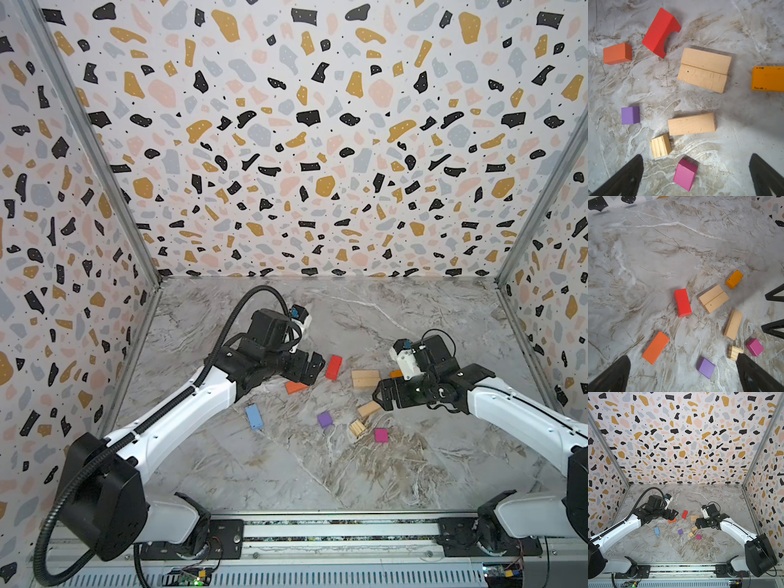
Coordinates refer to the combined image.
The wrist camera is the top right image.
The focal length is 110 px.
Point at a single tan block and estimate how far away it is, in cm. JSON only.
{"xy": [692, 124], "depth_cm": 16.7}
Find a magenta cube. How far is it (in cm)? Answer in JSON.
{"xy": [685, 174], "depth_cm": 16.8}
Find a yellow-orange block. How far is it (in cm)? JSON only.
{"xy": [779, 79], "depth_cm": 13.4}
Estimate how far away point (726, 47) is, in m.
0.168
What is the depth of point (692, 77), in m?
0.168
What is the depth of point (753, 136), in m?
0.155
